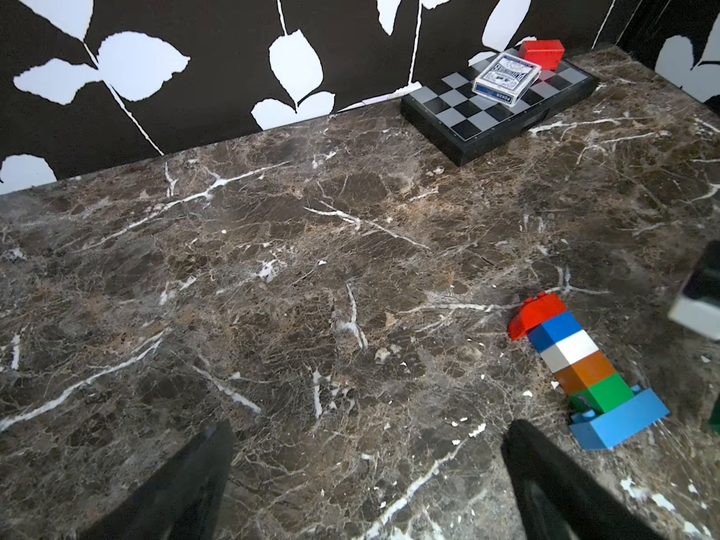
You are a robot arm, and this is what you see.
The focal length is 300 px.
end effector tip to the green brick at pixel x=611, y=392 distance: 0.259 m.
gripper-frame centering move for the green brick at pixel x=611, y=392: Right by 0.204 m and down by 0.113 m.
